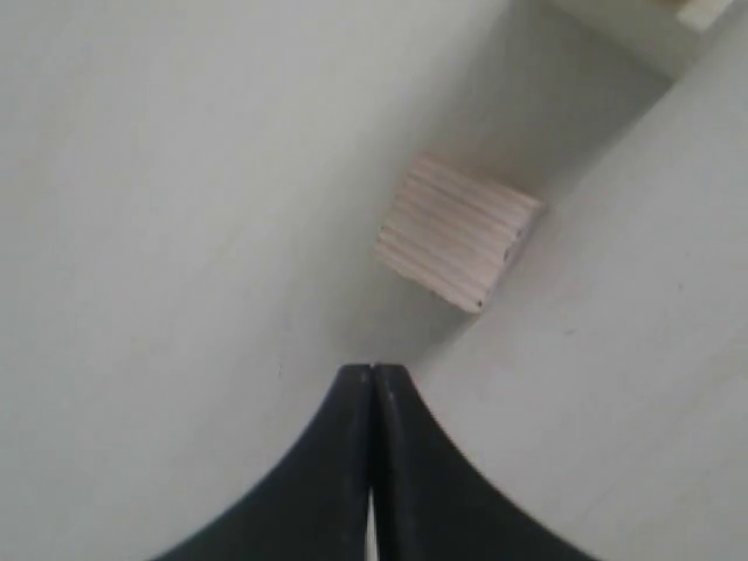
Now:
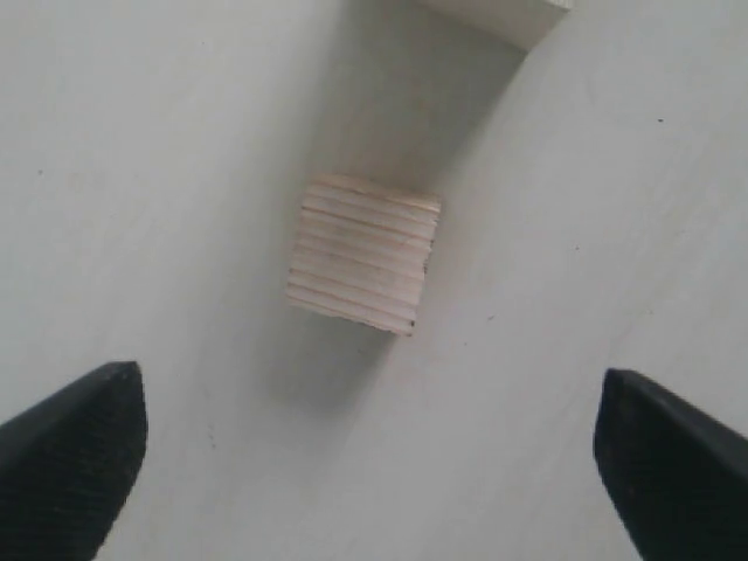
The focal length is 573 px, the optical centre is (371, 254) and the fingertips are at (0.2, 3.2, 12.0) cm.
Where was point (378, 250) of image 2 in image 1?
[465, 228]
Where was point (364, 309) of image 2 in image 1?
[438, 278]
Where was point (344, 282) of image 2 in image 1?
[427, 249]
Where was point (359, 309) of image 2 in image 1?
[434, 277]
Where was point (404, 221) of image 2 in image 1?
[499, 207]
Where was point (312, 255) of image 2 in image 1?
[405, 218]
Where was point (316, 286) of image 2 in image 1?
[400, 247]
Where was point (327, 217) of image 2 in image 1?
[428, 188]
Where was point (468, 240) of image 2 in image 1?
[565, 250]
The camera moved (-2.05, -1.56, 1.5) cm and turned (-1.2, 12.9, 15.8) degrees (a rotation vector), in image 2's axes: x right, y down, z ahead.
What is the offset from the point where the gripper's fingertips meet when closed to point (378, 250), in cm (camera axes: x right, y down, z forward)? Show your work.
In image 1: (465, 228)
Lens distortion: small
Without the rotation = (465, 228) rotated by (1.2, -12.9, -15.8) degrees = (325, 210)
Parallax in x = 325 − 378 = -53 px
Pixels from centre = 325 − 371 = -46 px
Depth = (focal length × move right − pixels from centre × move ahead) ÷ parallax = (573 × (-2.05) − (-46) × 1.5) ÷ (-53) = (-1174.65 − (-69)) ÷ (-53) = -1105.65 ÷ (-53) = 20.9 cm
Right of the camera = (x − centre x) × depth ÷ focal length = (378 − 371) × 20.9 ÷ 573 = 0.3 cm
Down from the camera = (y − centre y) × depth ÷ focal length = (250 − 254) × 20.9 ÷ 573 = -0.1 cm
Offset = (right, down, depth) − fingertips = (0.3, -0.1, 20.9) − (0.2, 3.2, 12.0) = (0.1, -3.3, 8.9) cm
Between the fingers? no
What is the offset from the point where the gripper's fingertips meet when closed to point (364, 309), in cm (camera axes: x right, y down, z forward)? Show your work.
In image 1: (438, 278)
Lens distortion: small
Without the rotation = (438, 278) rotated by (1.2, -12.9, -15.8) degrees = (312, 265)
Parallax in x = 312 − 364 = -52 px
Pixels from centre = 312 − 371 = -59 px
Depth = (focal length × move right − pixels from centre × move ahead) ÷ parallax = (573 × (-2.05) − (-59) × 1.5) ÷ (-52) = (-1174.65 − (-88.5)) ÷ (-52) = -1086.15 ÷ (-52) = 20.9 cm
Right of the camera = (x − centre x) × depth ÷ focal length = (364 − 371) × 20.9 ÷ 573 = -0.3 cm
Down from the camera = (y − centre y) × depth ÷ focal length = (309 − 254) × 20.9 ÷ 573 = 2.0 cm
Offset = (right, down, depth) − fingertips = (-0.3, 2.0, 20.9) − (0.2, 3.2, 12.0) = (-0.5, -1.2, 8.9) cm
Between the fingers? no
